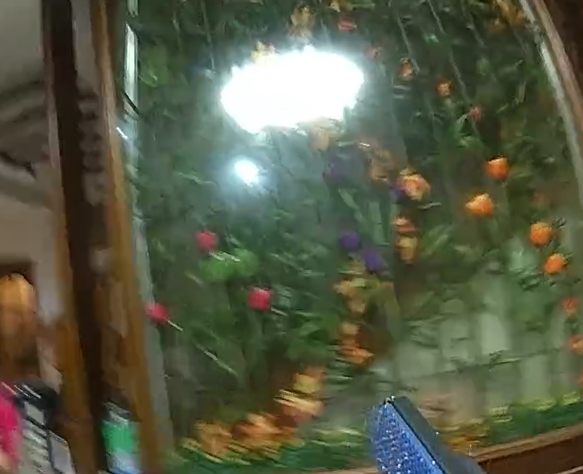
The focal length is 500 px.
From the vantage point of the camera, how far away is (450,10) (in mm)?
1704

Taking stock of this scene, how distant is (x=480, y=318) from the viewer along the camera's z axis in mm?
1648

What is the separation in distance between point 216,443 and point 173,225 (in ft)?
2.63

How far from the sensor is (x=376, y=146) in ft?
5.54

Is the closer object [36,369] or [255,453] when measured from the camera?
[255,453]

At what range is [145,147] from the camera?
5.771 feet

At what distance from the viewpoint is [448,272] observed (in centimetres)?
165.6

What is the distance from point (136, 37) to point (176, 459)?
164.1 cm

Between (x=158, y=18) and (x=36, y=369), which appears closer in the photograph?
(x=158, y=18)

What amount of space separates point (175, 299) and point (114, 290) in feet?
0.74

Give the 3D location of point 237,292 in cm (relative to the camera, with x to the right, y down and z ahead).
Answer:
(-18.5, 19.2, 169.5)

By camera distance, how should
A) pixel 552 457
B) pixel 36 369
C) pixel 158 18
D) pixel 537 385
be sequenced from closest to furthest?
pixel 552 457, pixel 537 385, pixel 158 18, pixel 36 369

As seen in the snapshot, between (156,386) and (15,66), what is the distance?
76.23 inches

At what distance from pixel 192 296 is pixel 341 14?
3.865ft

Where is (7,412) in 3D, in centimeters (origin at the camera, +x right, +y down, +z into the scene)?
(-118.4, 76.6, 177.0)

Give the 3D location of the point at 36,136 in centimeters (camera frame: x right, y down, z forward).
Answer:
(-127.8, -53.5, 225.1)

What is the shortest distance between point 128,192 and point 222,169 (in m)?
0.36

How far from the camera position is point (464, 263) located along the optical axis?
165.6 cm

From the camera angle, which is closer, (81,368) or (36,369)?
(81,368)

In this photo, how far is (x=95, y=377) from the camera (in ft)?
5.67

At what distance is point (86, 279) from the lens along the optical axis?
5.893 feet

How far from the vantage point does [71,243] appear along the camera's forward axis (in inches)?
68.34

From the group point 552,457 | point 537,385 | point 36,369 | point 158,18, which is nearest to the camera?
point 552,457
